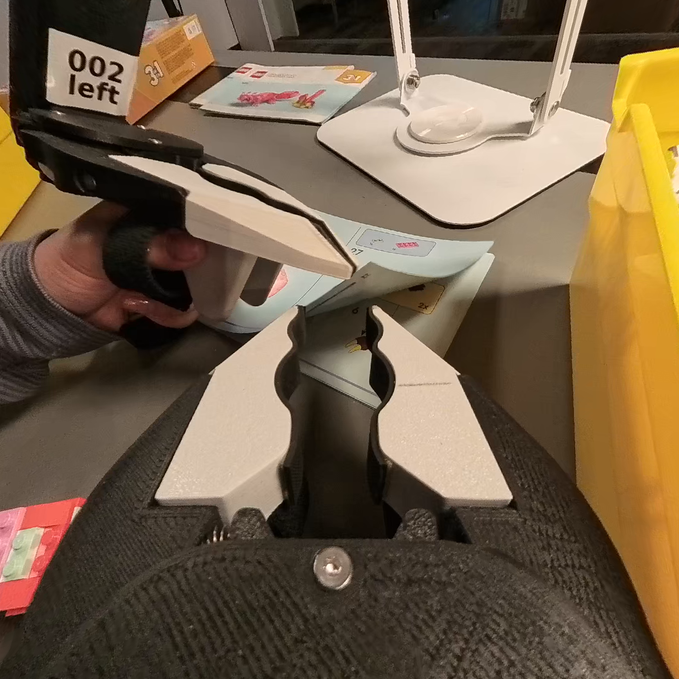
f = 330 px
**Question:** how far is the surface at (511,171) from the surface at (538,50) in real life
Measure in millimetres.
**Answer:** 2488 millimetres

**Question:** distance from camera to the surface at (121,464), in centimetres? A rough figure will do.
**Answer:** Around 7 centimetres.

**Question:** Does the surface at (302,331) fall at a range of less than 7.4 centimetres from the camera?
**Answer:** no

